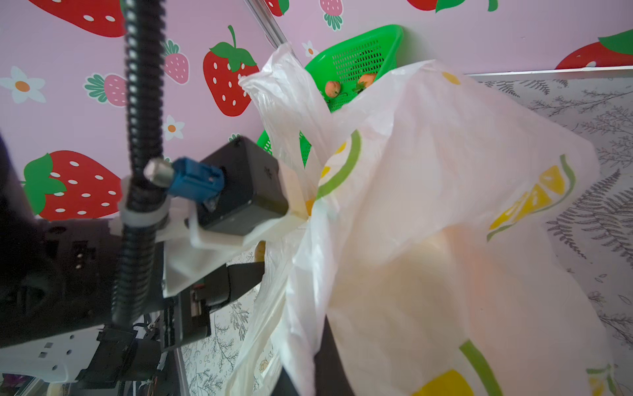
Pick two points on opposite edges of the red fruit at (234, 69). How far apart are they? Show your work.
Real span ≈ 16.1 cm
Edge pixels: (208, 87), (252, 58)
Apparent span = √((252 - 208)² + (87 - 58)²) = 53 px
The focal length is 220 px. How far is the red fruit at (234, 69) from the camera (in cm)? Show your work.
Depth = focal length · real span / apparent span = 220 · 16.1 / 53 = 66.8 cm
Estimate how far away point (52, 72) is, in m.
0.467
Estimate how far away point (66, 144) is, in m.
0.507
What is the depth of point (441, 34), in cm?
40.9
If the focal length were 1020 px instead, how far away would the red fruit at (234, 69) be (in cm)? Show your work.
Depth = focal length · real span / apparent span = 1020 · 16.1 / 53 = 309.8 cm
